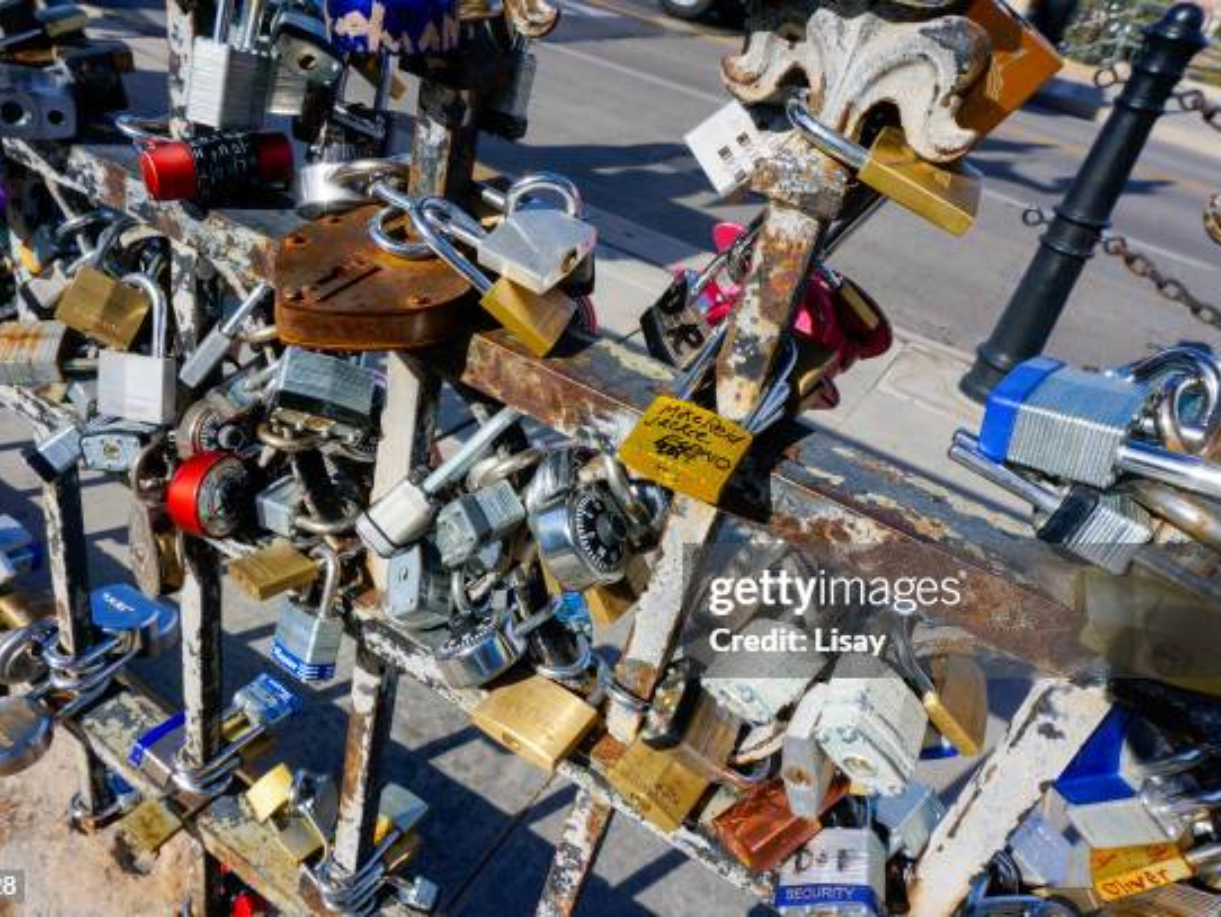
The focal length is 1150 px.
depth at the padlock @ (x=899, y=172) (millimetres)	324
